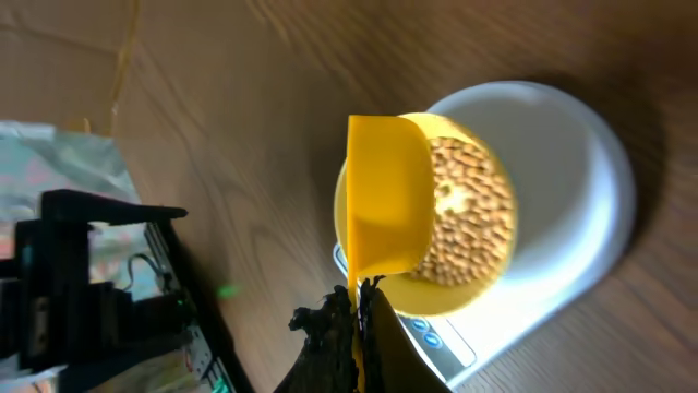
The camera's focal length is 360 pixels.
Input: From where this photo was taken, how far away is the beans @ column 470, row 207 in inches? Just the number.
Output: 8.5
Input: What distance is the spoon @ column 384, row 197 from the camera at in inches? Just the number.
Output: 4.4
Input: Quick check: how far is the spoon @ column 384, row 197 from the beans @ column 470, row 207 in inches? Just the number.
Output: 4.8
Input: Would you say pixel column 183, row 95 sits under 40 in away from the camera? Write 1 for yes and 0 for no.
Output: 1
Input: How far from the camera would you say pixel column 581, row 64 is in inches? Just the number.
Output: 8.6
